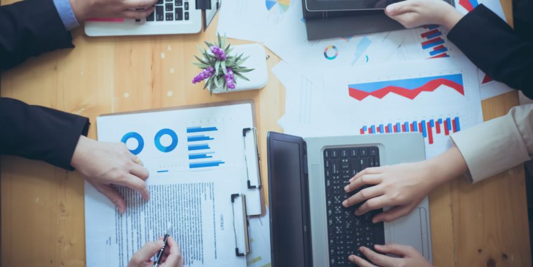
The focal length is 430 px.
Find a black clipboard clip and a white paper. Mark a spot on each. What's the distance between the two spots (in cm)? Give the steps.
Black clipboard clip: at (244, 225), depth ~ 75.3 cm
White paper: at (405, 98), depth ~ 77.0 cm
Offset across the image ~ 36.5 cm
Depth offset = 77.0 - 75.3 = 1.7 cm
Straight-line distance = sqrt(offset across the image**2 + depth offset**2) = sqrt(36.5**2 + 1.7**2) = 36.5 cm
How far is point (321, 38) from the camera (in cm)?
78.3
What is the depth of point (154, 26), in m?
0.785
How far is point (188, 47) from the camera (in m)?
0.794
